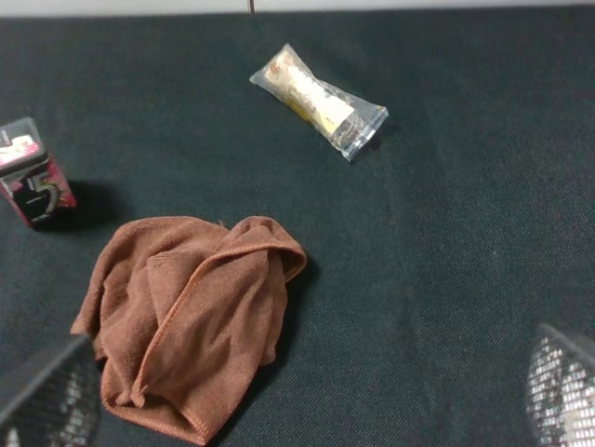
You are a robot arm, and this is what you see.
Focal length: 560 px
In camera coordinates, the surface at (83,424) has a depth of 4.0 in.
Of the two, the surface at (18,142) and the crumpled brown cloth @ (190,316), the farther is the surface at (18,142).
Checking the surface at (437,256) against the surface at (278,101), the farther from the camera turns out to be the surface at (278,101).
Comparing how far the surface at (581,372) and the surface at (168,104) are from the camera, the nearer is the surface at (581,372).
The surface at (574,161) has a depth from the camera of 19.9 in.
